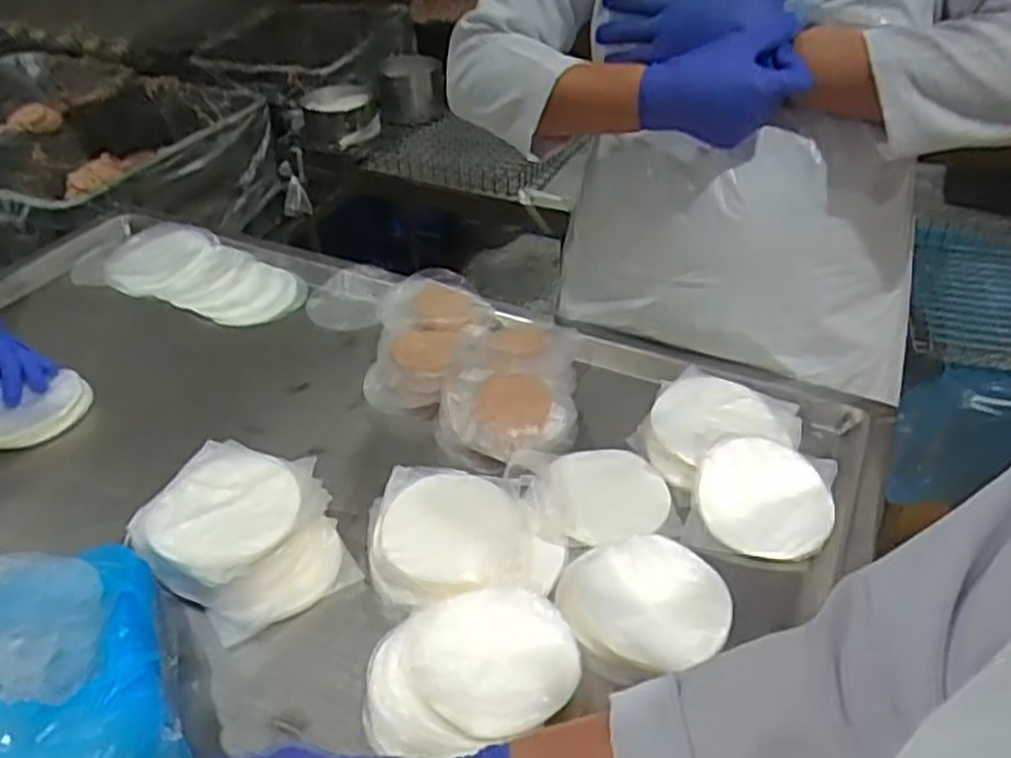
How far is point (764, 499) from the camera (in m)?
0.73
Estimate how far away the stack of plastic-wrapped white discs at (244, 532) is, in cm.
69.6
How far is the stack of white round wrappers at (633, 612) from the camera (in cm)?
64.5
